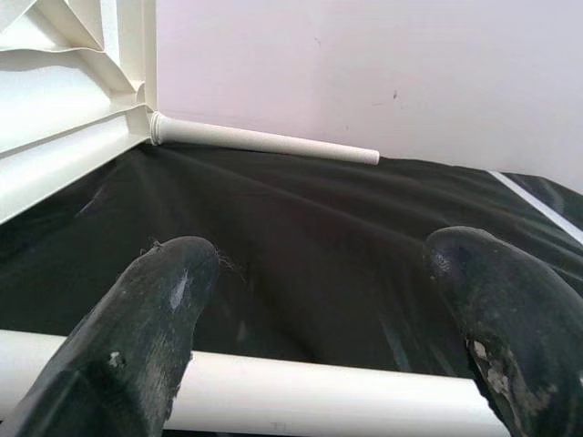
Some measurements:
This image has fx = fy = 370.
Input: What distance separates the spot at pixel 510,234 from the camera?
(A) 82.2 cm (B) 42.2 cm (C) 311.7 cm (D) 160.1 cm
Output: (B) 42.2 cm
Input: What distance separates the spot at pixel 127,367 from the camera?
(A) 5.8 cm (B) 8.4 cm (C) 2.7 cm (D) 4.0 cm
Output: (A) 5.8 cm
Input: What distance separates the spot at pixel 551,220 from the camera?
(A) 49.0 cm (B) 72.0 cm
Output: (A) 49.0 cm
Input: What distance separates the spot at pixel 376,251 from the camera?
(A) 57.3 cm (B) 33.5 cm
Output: (B) 33.5 cm
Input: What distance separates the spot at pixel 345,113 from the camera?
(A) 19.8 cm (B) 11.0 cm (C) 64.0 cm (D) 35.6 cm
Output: (C) 64.0 cm
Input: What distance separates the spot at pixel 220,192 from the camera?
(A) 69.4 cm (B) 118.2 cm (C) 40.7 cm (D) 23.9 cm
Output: (C) 40.7 cm
